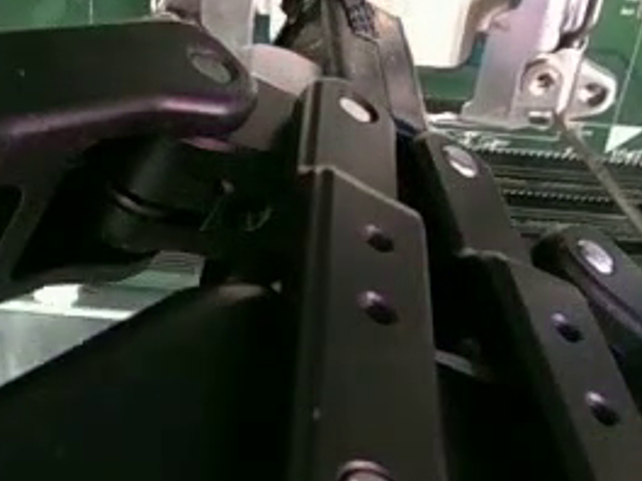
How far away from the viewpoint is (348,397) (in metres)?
0.073

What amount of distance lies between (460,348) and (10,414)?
0.163ft

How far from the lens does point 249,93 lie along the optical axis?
0.113m

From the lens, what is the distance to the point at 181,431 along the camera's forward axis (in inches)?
2.92

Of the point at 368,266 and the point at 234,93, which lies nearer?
the point at 368,266

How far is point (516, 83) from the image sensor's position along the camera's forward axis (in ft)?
0.583

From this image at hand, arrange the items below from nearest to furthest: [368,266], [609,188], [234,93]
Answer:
[368,266], [234,93], [609,188]

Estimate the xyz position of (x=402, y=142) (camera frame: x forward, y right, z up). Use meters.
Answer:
(0.129, 0.011, 0.013)

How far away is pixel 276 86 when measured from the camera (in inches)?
5.04

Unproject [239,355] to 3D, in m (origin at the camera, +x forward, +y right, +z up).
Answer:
(0.083, -0.007, -0.010)

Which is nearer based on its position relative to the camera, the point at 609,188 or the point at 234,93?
the point at 234,93

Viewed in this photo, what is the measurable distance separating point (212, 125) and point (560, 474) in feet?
0.169

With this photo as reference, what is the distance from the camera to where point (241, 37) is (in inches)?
7.14

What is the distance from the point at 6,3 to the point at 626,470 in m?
0.150

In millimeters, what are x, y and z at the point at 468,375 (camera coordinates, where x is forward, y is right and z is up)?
(96, 14, -13)

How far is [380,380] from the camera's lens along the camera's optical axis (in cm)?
7.7

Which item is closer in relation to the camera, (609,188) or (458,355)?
(458,355)

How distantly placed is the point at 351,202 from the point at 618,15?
11.2 centimetres

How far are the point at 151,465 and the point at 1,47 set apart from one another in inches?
1.84

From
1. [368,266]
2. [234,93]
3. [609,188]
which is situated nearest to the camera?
[368,266]

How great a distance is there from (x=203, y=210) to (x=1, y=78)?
30 mm

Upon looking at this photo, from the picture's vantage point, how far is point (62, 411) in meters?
0.070

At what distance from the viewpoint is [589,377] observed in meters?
0.092
